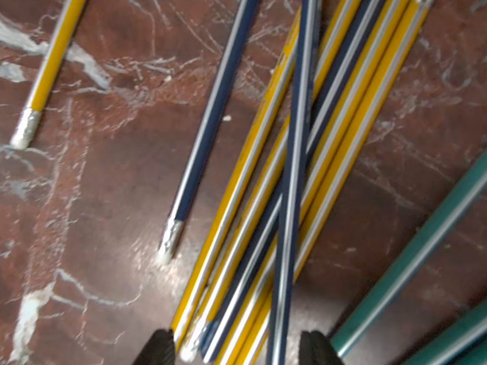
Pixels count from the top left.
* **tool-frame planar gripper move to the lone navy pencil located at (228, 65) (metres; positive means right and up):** [-0.004, +0.060]
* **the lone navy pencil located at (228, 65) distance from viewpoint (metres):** 0.131
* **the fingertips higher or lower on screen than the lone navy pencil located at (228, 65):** lower
